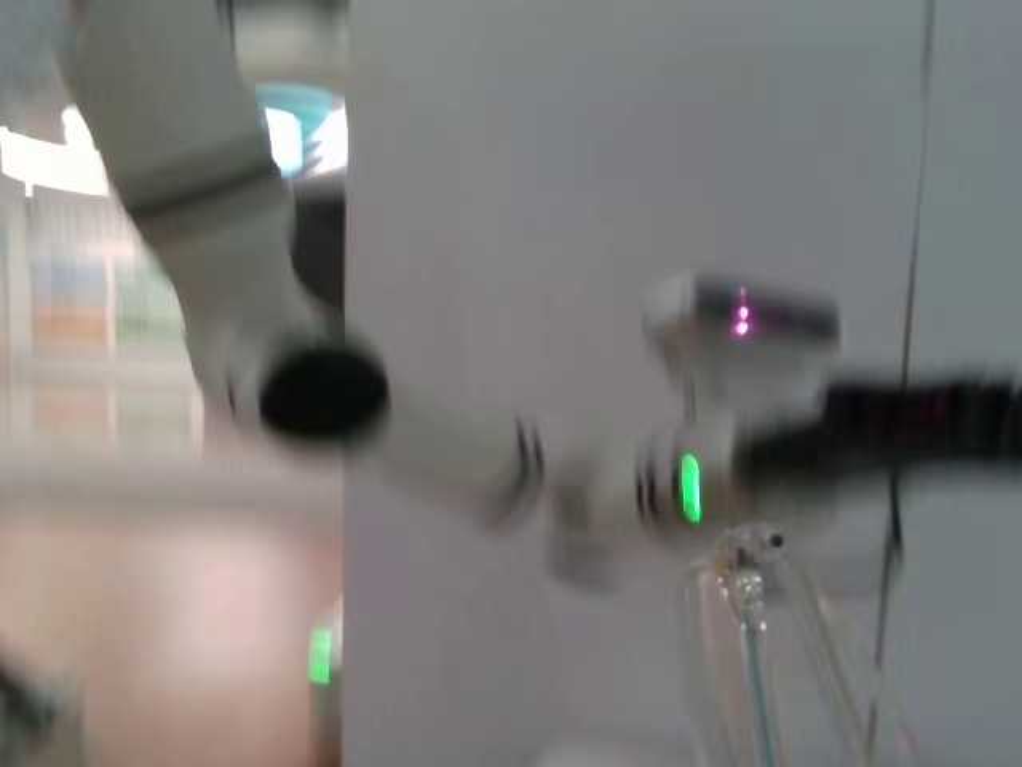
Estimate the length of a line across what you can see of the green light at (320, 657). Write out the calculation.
Real size ≈ 11.2 cm
Endpoints: (319, 683), (322, 630)
Size in the image = √((322 - 319)² + (683 - 630)²) = 53 px
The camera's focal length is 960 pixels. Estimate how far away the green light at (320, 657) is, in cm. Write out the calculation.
Depth = focal length · real size / size in the image = 960 · 11.2 / 53 = 202.9 cm
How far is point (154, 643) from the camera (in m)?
2.555
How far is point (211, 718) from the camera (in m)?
2.173
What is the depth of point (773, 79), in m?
0.648
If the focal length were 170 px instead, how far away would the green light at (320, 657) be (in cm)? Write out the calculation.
Depth = focal length · real size / size in the image = 170 · 11.2 / 53 = 35.9 cm
